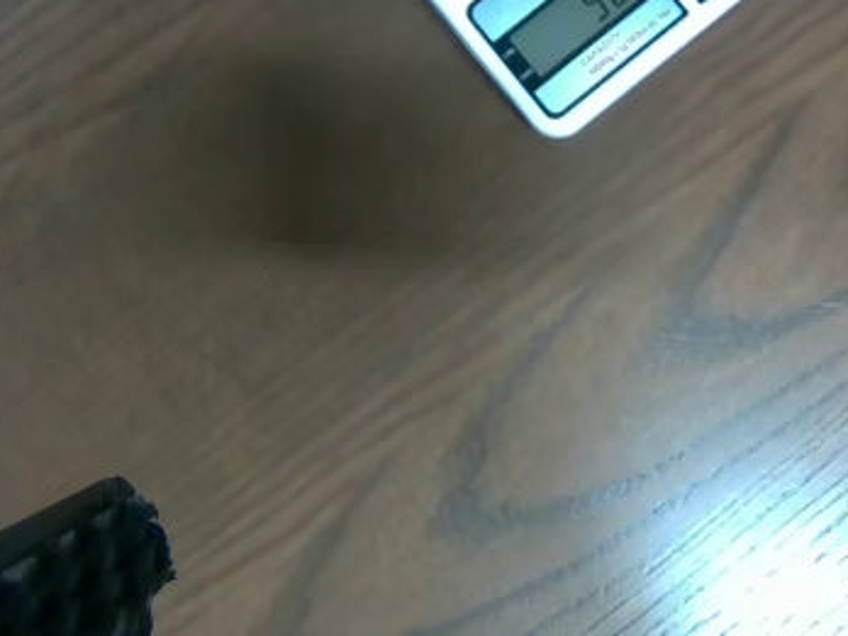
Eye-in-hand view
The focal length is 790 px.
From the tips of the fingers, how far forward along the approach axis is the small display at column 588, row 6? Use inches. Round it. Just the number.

10

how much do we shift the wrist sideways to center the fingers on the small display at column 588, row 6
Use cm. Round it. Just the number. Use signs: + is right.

+2

